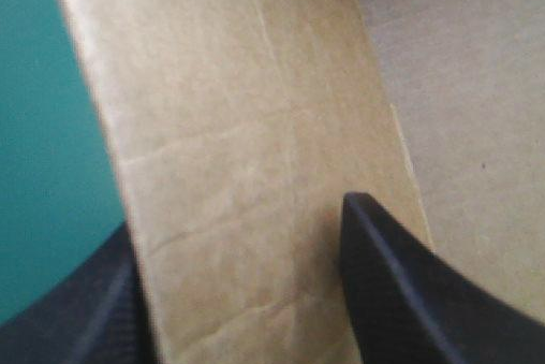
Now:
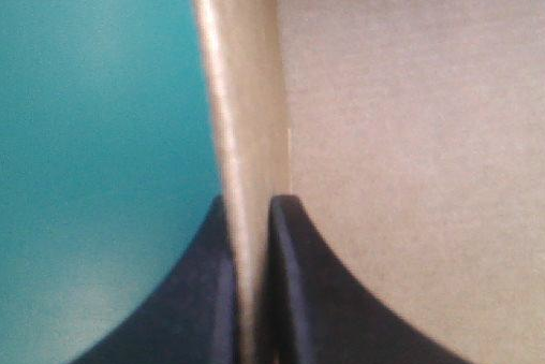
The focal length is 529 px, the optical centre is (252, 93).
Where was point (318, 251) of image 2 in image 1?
on the gripper
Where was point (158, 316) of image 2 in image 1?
on the gripper
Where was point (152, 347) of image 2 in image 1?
on the gripper
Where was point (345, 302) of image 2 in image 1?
on the gripper
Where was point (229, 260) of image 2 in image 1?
on the gripper
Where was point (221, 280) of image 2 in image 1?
on the gripper
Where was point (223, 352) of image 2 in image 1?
on the gripper
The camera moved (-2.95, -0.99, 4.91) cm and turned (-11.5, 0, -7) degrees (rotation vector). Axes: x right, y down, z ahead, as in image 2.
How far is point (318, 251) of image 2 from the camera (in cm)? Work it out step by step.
Match in image 1: it moves with the camera, so can't triangulate
Depth ~ 9.0 cm
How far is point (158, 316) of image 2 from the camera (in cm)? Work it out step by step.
Match in image 1: it moves with the camera, so can't triangulate
Depth ~ 7.3 cm
